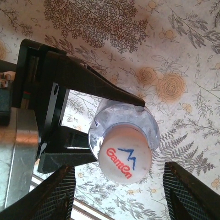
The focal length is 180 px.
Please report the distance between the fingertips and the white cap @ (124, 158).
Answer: 0.7 cm, roughly.
